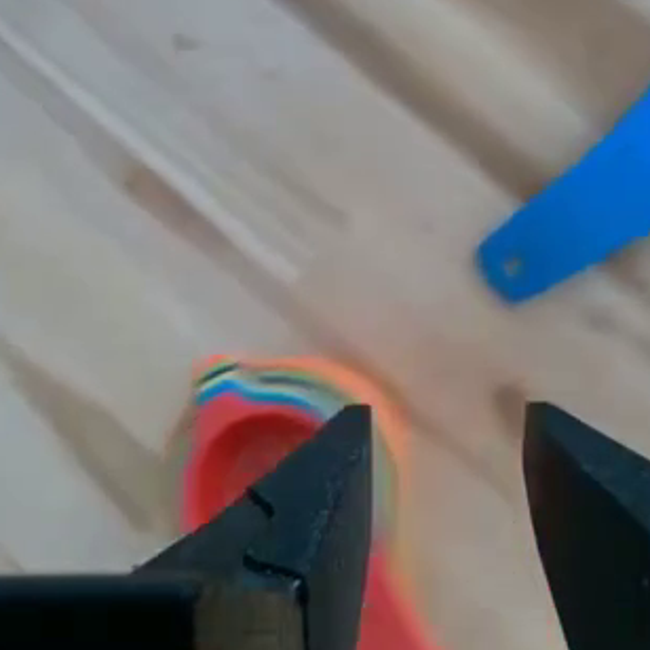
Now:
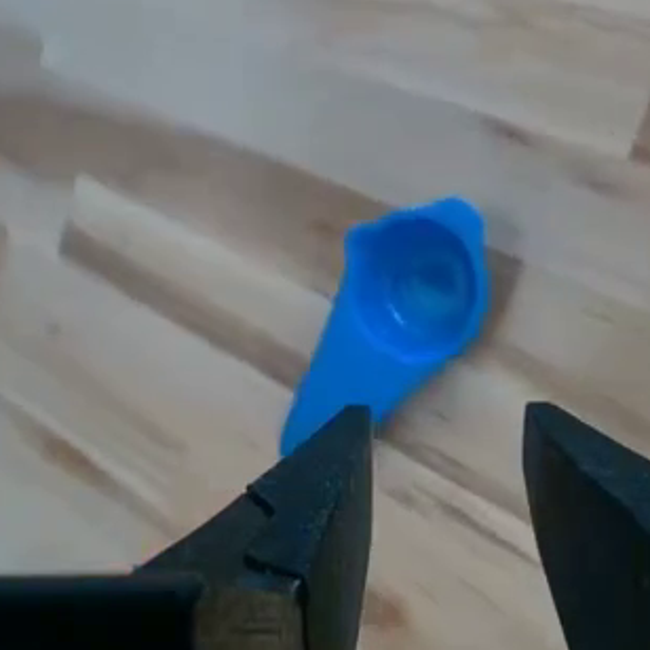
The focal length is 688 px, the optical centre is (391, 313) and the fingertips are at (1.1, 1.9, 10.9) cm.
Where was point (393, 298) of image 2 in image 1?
out of view
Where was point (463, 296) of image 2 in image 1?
out of view
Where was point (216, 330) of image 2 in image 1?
[429, 104]
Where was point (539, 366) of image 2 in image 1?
out of view
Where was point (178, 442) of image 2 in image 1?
[336, 208]
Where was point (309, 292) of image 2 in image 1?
[561, 103]
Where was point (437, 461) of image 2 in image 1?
out of view
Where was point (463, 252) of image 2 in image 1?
out of view
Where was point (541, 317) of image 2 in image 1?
out of view
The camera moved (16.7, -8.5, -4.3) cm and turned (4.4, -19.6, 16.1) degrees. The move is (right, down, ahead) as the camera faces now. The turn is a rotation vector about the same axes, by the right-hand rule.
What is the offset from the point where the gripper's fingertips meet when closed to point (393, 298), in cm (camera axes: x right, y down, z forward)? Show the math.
Match in image 1: out of view, so can't triangulate
Depth by eye: about 25.4 cm
Right of the camera = (x - centre x) * depth / focal length = (393 - 391) * 25.4 / 688 = 0.1 cm
Down from the camera = (y - centre y) * depth / focal length = (298 - 313) * 25.4 / 688 = -0.6 cm
Offset = (right, down, depth) - fingertips = (0.1, -0.6, 25.4) - (1.1, 1.9, 10.9) = (-1.0, -2.5, 14.5) cm
Between the fingers? no
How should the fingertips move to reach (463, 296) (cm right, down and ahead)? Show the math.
Match in image 1: out of view, so can't triangulate
Depth by eye: about 23.7 cm
Right of the camera = (x - centre x) * depth / focal length = (463 - 391) * 23.7 / 688 = 2.5 cm
Down from the camera = (y - centre y) * depth / focal length = (296 - 313) * 23.7 / 688 = -0.6 cm
Offset = (right, down, depth) - fingertips = (2.5, -0.6, 23.7) - (1.1, 1.9, 10.9) = (1.4, -2.5, 12.8) cm
Between the fingers? no
